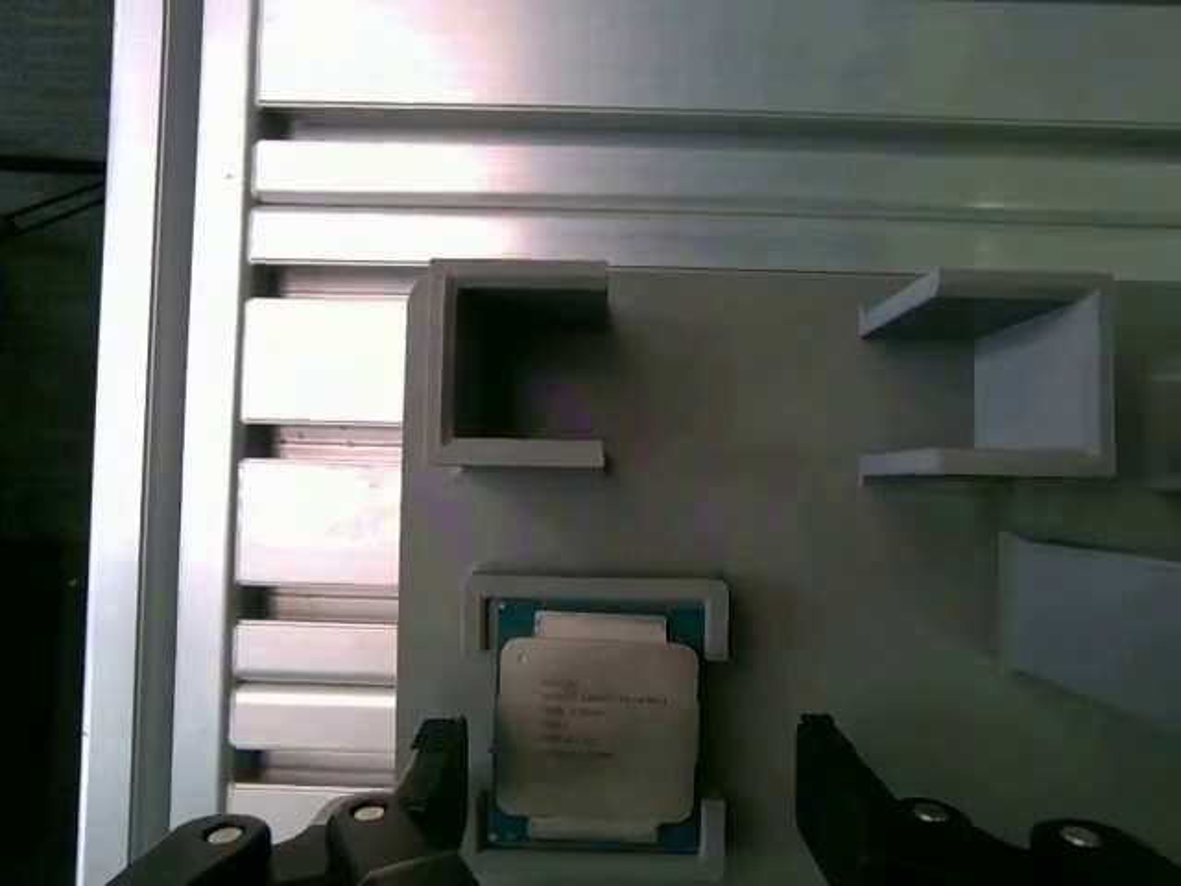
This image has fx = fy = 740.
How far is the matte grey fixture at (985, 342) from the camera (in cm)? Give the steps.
Real size ≈ 3.8 cm
Endpoints: (985, 271), (987, 474)
Apparent size = √((987 - 985)² + (474 - 271)²) = 203 px
Depth = focal length · real size / apparent size = 740 · 3.8 / 203 = 13.9 cm
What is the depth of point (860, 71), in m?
0.182
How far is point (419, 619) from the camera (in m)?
0.171
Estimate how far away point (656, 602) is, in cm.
15.9
